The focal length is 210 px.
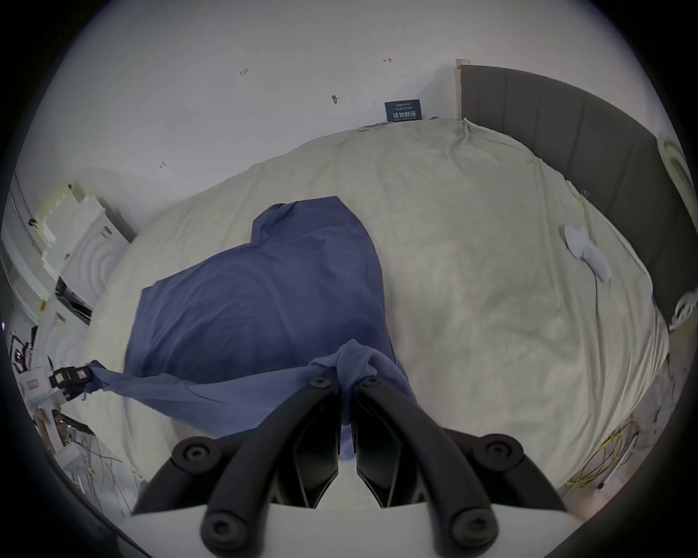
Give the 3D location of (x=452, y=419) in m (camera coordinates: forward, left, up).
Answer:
(0.171, -0.111, -0.150)

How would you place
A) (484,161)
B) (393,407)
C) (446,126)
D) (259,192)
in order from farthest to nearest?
(446,126)
(259,192)
(484,161)
(393,407)

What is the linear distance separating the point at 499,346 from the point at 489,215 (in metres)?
0.239

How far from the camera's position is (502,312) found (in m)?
0.220

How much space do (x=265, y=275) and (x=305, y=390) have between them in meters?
0.278

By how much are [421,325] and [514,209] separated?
0.308 m

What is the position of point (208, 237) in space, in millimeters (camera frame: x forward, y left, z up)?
(475, 384, 117)

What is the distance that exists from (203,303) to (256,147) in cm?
84.5

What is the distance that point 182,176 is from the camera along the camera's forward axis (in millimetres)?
798

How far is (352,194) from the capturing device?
1.389 feet

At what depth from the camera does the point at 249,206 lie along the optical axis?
0.515m

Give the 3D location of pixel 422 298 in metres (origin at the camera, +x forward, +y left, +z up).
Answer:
(0.258, -0.096, -0.024)

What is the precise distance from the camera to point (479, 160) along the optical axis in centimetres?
41.7

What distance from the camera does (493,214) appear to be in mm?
308

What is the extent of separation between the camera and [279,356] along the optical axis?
244mm

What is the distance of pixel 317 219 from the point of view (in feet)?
1.155

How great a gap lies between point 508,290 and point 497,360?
10.1 centimetres

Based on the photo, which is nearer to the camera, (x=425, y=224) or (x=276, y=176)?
(x=425, y=224)

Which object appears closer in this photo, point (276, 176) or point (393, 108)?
point (276, 176)

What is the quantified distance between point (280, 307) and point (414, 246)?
8.67 inches

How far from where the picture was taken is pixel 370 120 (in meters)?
0.778

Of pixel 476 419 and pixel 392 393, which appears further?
pixel 476 419

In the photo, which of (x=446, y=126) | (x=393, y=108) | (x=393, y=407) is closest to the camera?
(x=393, y=407)
